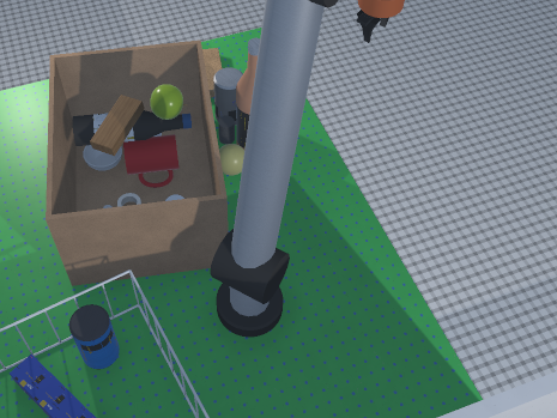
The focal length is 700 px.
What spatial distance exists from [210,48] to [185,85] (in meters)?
0.264

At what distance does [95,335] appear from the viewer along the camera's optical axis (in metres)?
1.118

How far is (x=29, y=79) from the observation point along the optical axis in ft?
9.033

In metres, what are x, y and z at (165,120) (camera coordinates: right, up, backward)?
(-0.224, 0.177, -1.375)

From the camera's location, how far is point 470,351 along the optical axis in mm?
2155

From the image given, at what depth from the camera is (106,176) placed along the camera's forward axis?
1455 millimetres

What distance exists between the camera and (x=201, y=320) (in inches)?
50.25

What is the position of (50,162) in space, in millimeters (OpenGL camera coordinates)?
(-397, 81, -1196)

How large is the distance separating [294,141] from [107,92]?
0.637 m

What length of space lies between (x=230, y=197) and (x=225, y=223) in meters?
0.220

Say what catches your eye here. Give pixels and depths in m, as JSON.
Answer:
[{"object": "box", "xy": [59, 404], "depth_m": 1.136}, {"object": "can", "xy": [225, 92], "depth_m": 1.466}, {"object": "cylinder", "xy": [226, 129], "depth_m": 1.484}, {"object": "mug", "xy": [151, 157], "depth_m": 1.382}]

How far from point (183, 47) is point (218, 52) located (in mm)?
279

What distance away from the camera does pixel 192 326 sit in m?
1.269

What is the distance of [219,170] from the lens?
3.937ft

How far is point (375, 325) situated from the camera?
4.222 feet
